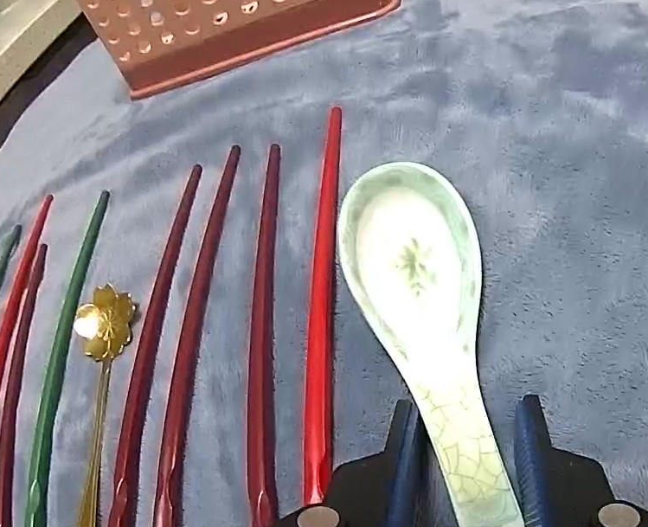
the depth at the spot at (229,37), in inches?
About 11.4 inches.
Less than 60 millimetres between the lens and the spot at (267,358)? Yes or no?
No.
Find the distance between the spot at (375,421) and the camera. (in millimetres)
About 129 millimetres.
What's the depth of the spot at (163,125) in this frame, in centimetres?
About 26.8 centimetres.
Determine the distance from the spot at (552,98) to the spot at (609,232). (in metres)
About 0.066 metres.
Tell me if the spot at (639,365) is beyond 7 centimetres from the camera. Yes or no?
Yes.
